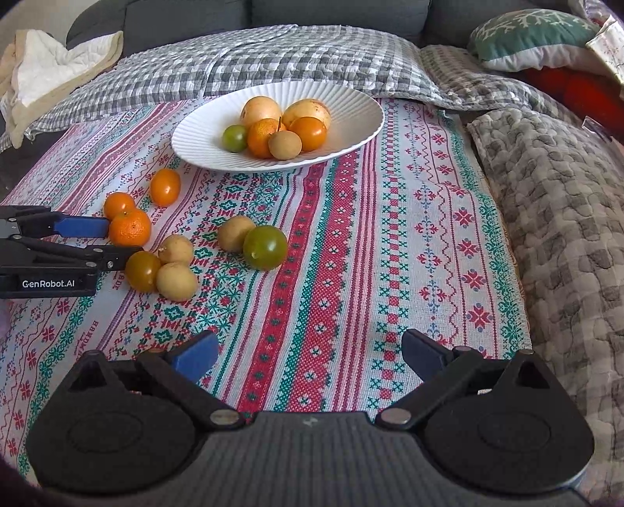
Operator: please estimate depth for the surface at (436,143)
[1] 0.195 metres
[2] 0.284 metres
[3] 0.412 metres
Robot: 2
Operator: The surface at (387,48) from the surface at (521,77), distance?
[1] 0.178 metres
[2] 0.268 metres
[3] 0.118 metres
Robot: 2
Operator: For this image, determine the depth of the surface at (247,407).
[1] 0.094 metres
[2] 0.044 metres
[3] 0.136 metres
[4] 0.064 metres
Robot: 3
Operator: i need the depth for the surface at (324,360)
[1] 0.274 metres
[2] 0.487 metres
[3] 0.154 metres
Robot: 3
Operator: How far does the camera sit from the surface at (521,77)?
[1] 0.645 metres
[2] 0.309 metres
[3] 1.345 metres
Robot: 2
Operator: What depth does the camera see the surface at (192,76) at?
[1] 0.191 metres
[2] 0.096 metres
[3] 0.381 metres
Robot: 3
